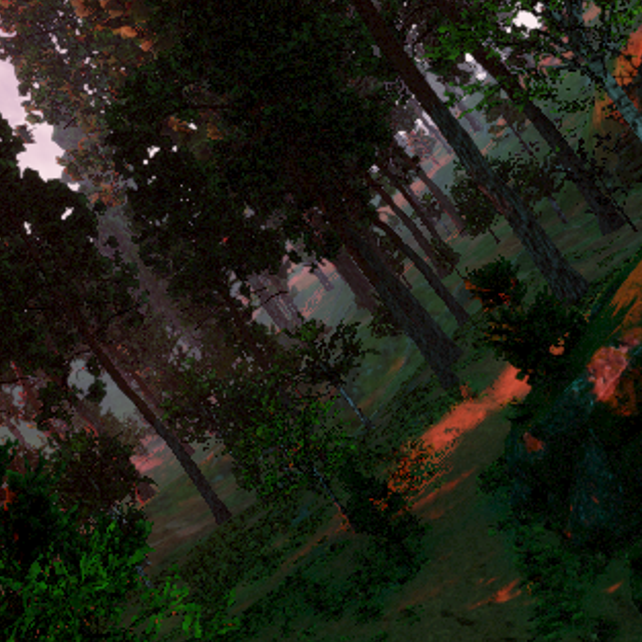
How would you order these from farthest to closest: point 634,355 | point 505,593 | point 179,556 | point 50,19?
point 50,19 → point 179,556 → point 505,593 → point 634,355

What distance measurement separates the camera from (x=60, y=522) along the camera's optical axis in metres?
16.1

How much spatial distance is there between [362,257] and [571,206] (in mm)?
25695

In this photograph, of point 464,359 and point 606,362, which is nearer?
point 606,362

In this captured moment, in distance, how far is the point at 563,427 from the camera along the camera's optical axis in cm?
1637

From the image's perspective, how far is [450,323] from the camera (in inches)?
1850

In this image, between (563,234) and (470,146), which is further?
(563,234)

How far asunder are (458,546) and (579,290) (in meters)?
15.3

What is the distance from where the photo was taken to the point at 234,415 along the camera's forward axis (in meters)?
42.4

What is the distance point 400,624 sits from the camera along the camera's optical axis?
17.9m

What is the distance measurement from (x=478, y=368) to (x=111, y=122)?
2546 cm

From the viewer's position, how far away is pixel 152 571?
124 feet

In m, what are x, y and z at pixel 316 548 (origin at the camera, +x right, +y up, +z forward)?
(-0.23, -8.85, 25.38)

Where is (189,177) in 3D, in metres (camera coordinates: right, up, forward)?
(-7.85, 8.45, 38.36)

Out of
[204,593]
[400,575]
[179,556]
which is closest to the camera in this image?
[400,575]

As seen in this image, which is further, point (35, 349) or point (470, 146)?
point (35, 349)

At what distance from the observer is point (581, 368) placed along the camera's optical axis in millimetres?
15929

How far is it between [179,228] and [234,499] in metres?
18.7

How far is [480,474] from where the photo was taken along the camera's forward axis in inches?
902

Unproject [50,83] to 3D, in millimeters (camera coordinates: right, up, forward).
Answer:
(-30468, 26594, 71632)

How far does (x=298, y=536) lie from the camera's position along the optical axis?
27735 mm

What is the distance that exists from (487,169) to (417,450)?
1288 cm

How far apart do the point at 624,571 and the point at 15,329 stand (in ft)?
105
